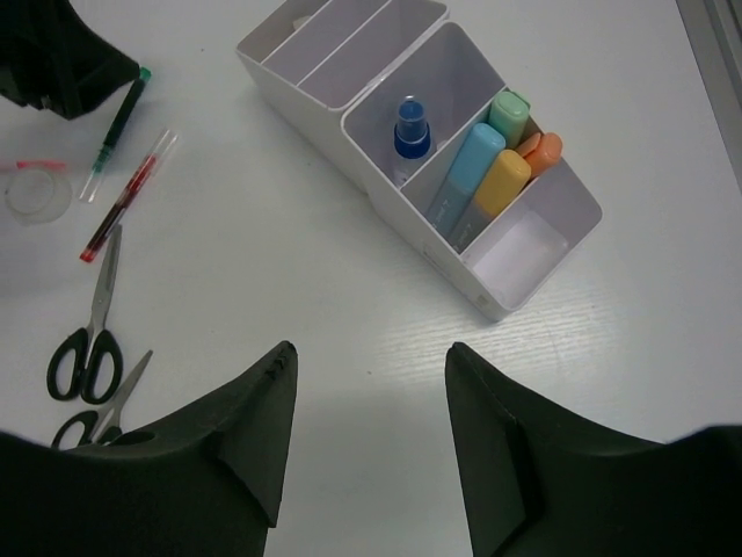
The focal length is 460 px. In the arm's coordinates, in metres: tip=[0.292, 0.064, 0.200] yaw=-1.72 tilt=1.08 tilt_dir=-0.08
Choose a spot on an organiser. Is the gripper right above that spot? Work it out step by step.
Organiser: at (339, 74)
Spot straight below the gripper: (409, 375)
Offset right in the picture ≈ -0.036 m
Offset up in the picture ≈ 0.190 m
Picture right, in the arm's axes = (cos(yaw), sin(yaw)) = (cos(-1.72), sin(-1.72)) = (-0.149, -0.989)
Picture up, in the arm's axes = (-sin(yaw), cos(yaw)) = (0.989, -0.149)
Move = offset right · picture right + offset up · picture up = -0.036 · (-0.149, -0.989) + 0.190 · (0.989, -0.149) = (0.193, 0.007) m
New position = tip + move = (0.292, 0.064) + (0.193, 0.007) = (0.485, 0.071) m
Length of the move = √(0.193² + 0.007²) = 0.193 m
Lined up (within 0.02 m)? 0.193 ≥ 0.02, so no
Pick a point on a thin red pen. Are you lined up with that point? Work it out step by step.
Thin red pen: at (153, 161)
Spot straight below the gripper: (409, 375)
Offset right in the picture ≈ -0.229 m
Offset up in the picture ≈ 0.194 m
Picture right, in the arm's axes = (cos(yaw), sin(yaw)) = (cos(-1.72), sin(-1.72)) = (-0.149, -0.989)
Picture up, in the arm's axes = (-sin(yaw), cos(yaw)) = (0.989, -0.149)
Move = offset right · picture right + offset up · picture up = -0.229 · (-0.149, -0.989) + 0.194 · (0.989, -0.149) = (0.226, 0.198) m
New position = tip + move = (0.292, 0.064) + (0.226, 0.198) = (0.518, 0.262) m
Length of the move = √(0.226² + 0.198²) = 0.300 m
Lined up (within 0.02 m)? 0.300 ≥ 0.02, so no
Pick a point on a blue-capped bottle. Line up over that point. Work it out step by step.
Blue-capped bottle: at (413, 138)
Spot straight below the gripper: (409, 375)
Offset right in the picture ≈ 0.012 m
Offset up in the picture ≈ 0.133 m
Picture right, in the arm's axes = (cos(yaw), sin(yaw)) = (cos(-1.72), sin(-1.72)) = (-0.149, -0.989)
Picture up, in the arm's axes = (-sin(yaw), cos(yaw)) = (0.989, -0.149)
Move = offset right · picture right + offset up · picture up = 0.012 · (-0.149, -0.989) + 0.133 · (0.989, -0.149) = (0.130, -0.032) m
New position = tip + move = (0.292, 0.064) + (0.130, -0.032) = (0.422, 0.032) m
Length of the move = √(0.130² + (-0.032)²) = 0.134 m
Lined up before the move (within 0.02 m)? 0.134 ≥ 0.02, so no
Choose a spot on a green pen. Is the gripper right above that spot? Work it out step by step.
Green pen: at (88, 192)
Spot straight below the gripper: (409, 375)
Offset right in the picture ≈ -0.293 m
Offset up in the picture ≈ 0.169 m
Picture right, in the arm's axes = (cos(yaw), sin(yaw)) = (cos(-1.72), sin(-1.72)) = (-0.149, -0.989)
Picture up, in the arm's axes = (-sin(yaw), cos(yaw)) = (0.989, -0.149)
Move = offset right · picture right + offset up · picture up = -0.293 · (-0.149, -0.989) + 0.169 · (0.989, -0.149) = (0.211, 0.265) m
New position = tip + move = (0.292, 0.064) + (0.211, 0.265) = (0.503, 0.329) m
Length of the move = √(0.211² + 0.265²) = 0.339 m
Lined up (within 0.02 m)? 0.339 ≥ 0.02, so no
